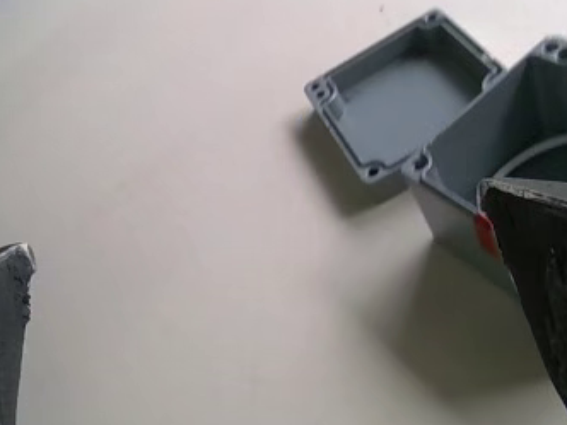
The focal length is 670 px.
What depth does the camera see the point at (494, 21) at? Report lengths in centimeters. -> 30.5 cm
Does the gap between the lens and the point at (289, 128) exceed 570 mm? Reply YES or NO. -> NO
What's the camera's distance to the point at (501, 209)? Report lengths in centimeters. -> 10.5 cm
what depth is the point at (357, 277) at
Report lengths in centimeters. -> 25.6 cm
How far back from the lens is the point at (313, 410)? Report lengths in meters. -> 0.229 m
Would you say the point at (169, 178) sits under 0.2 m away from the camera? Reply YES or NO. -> NO
